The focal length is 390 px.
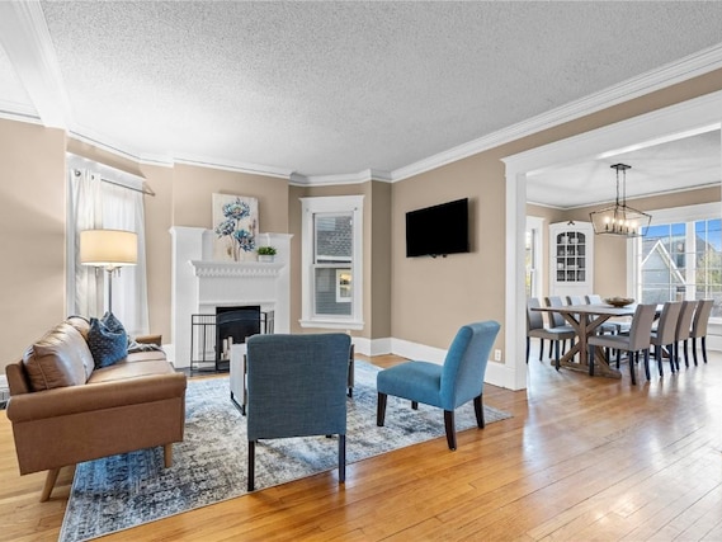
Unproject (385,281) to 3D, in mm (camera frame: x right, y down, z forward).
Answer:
(360, 156, 5989)

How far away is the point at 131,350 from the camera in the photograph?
3562 millimetres

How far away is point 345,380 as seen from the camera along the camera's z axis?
233cm

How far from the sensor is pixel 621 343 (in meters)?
4.59

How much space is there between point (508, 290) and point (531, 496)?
236 centimetres

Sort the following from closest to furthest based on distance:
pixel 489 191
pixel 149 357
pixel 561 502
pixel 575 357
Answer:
pixel 561 502 < pixel 149 357 < pixel 489 191 < pixel 575 357

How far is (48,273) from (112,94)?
1844mm

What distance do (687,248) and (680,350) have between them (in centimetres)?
180

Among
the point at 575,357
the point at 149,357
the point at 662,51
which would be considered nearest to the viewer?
the point at 662,51

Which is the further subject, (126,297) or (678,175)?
(678,175)

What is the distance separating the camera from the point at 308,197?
241 inches

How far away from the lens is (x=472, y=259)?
4.69m

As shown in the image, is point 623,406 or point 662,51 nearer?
point 662,51

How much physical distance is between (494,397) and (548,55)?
3.00 meters

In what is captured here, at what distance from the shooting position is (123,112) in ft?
12.0

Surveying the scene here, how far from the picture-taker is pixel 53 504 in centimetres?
201

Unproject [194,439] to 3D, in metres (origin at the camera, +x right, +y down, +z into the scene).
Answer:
(-1.21, 1.22, 2.77)

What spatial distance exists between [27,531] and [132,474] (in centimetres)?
55

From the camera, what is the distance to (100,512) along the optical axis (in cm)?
193

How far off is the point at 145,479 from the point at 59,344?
940mm

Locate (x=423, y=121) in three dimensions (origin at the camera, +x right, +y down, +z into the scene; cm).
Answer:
(63, -152, 399)

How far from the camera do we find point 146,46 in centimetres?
260

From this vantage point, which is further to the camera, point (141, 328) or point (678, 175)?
point (678, 175)
